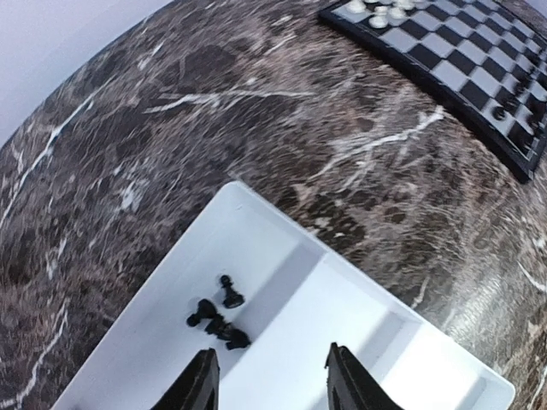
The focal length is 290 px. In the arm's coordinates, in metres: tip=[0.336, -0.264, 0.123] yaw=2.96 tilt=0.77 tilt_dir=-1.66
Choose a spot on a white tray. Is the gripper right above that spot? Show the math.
White tray: pixel (310, 301)
Where the gripper would land: (285, 334)
Error right in the image ≈ 0.018 m
Error up in the image ≈ 0.023 m
Image right, in the arm's axes = (cos(yaw), sin(yaw)) = (cos(2.96), sin(2.96)) = (-0.984, 0.181)
Image up, in the arm's axes = (-sin(yaw), cos(yaw)) = (-0.181, -0.984)
Move = error right · image right + error up · image up = 0.018 · (-0.984, 0.181) + 0.023 · (-0.181, -0.984) = (-0.022, -0.019) m
Goal = tip + move = (0.336, -0.264) + (-0.022, -0.019) = (0.314, -0.283) m
Distance to move = √((-0.022)² + (-0.019)²) = 0.029 m
Lined up (within 0.02 m)? 0.029 ≥ 0.02, so no
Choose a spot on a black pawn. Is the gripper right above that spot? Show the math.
Black pawn: pixel (234, 299)
Where the gripper would land: (285, 334)
Error right in the image ≈ -0.035 m
Error up in the image ≈ 0.025 m
Image right, in the arm's axes = (cos(yaw), sin(yaw)) = (cos(2.96), sin(2.96)) = (-0.984, 0.181)
Image up, in the arm's axes = (-sin(yaw), cos(yaw)) = (-0.181, -0.984)
Move = error right · image right + error up · image up = -0.035 · (-0.984, 0.181) + 0.025 · (-0.181, -0.984) = (0.030, -0.031) m
Goal = tip + move = (0.336, -0.264) + (0.030, -0.031) = (0.366, -0.295) m
Distance to move = √(0.030² + (-0.031)²) = 0.043 m
Lined up (within 0.02 m)? 0.043 ≥ 0.02, so no
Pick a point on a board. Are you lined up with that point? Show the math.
Board: pixel (467, 51)
Where the gripper would land: (285, 334)
Error right in the image ≈ 0.214 m
Error up in the image ≈ 0.258 m
Image right, in the arm's axes = (cos(yaw), sin(yaw)) = (cos(2.96), sin(2.96)) = (-0.984, 0.181)
Image up, in the arm's axes = (-sin(yaw), cos(yaw)) = (-0.181, -0.984)
Move = error right · image right + error up · image up = 0.214 · (-0.984, 0.181) + 0.258 · (-0.181, -0.984) = (-0.257, -0.215) m
Goal = tip + move = (0.336, -0.264) + (-0.257, -0.215) = (0.079, -0.479) m
Distance to move = √((-0.257)² + (-0.215)²) = 0.335 m
Lined up (within 0.02 m)? 0.335 ≥ 0.02, so no
